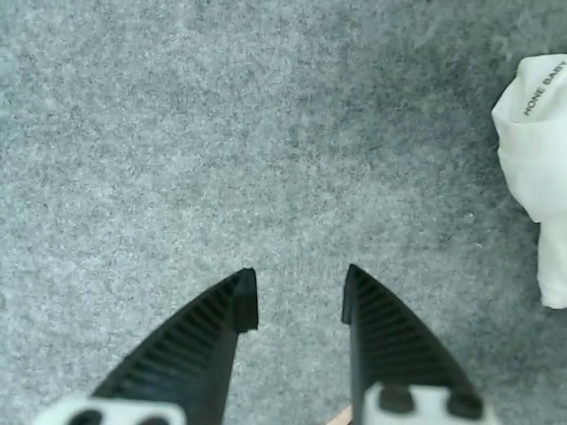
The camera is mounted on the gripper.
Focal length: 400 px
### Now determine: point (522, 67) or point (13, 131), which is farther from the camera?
Point (13, 131).

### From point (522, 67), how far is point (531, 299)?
Approx. 0.128m.

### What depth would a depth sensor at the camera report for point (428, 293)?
Approx. 0.233m.

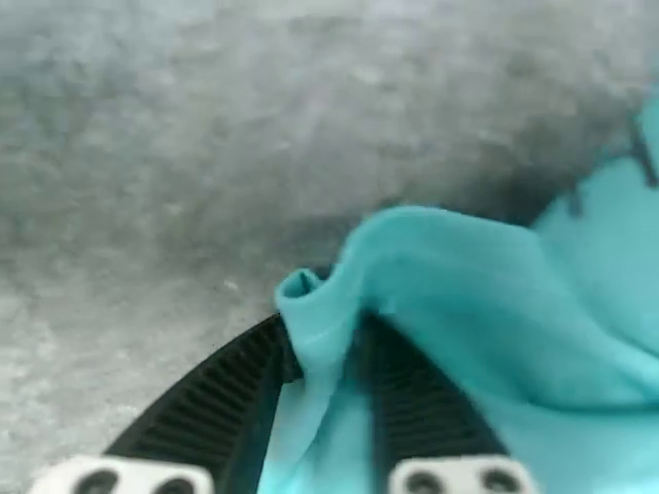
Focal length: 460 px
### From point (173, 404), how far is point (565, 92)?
Approx. 0.104m.

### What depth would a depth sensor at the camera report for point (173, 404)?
Approx. 0.091m.

